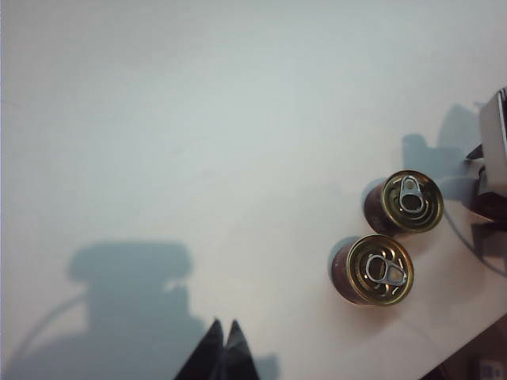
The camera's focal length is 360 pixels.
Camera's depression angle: 71 degrees
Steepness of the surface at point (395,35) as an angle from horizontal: 0 degrees
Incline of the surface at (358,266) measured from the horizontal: 3 degrees
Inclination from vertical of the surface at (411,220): 84 degrees
